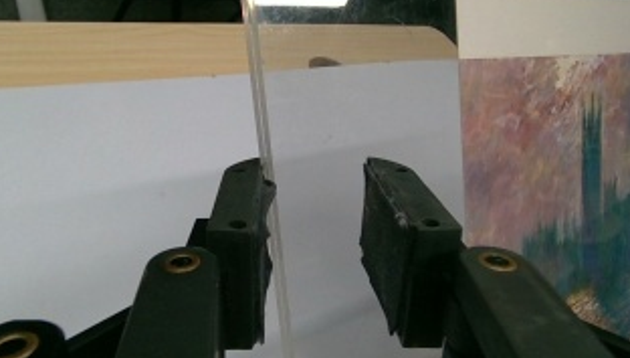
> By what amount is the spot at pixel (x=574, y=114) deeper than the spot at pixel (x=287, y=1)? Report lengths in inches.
2.8 in
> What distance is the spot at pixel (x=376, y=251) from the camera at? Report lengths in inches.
4.0 in
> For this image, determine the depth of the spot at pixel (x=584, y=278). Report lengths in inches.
7.6 in
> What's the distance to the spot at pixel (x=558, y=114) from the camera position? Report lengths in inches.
7.2 in
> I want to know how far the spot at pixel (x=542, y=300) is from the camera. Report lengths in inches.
2.6 in
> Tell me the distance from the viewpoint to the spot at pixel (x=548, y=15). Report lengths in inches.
7.1 in
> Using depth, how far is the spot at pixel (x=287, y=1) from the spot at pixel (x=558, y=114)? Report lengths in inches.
5.0 in
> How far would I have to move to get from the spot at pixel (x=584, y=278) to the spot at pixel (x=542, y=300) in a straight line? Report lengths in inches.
6.0 in
